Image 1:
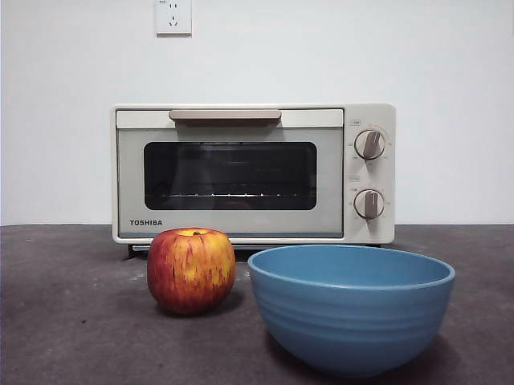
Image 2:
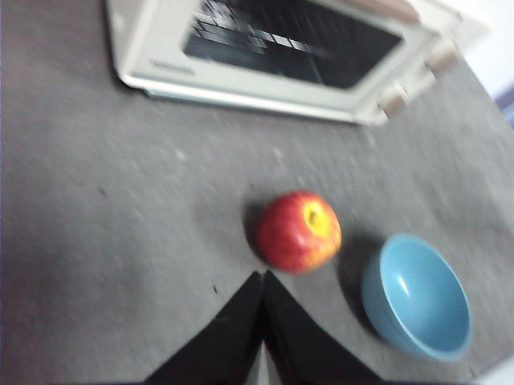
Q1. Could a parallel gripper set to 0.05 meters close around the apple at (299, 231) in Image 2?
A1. no

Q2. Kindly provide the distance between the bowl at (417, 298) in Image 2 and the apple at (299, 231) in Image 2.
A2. about 0.198 meters

